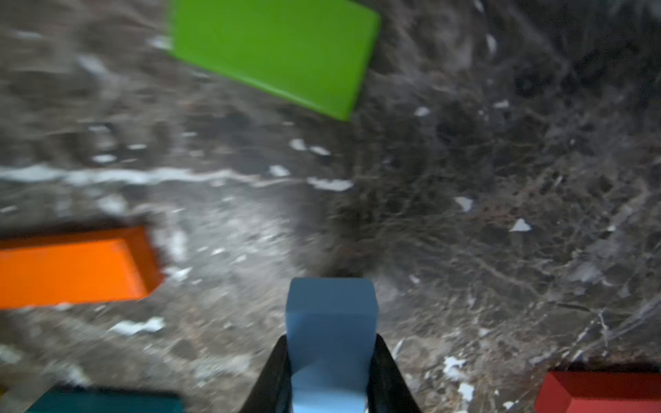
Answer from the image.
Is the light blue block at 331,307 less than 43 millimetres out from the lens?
Nope.
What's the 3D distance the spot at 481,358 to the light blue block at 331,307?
109 millimetres.
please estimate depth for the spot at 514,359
125 millimetres.
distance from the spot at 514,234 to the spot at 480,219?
17 millimetres.
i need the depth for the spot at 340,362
78 millimetres.
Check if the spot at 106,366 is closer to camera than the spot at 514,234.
Nope.
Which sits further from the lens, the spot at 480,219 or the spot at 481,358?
The spot at 481,358.
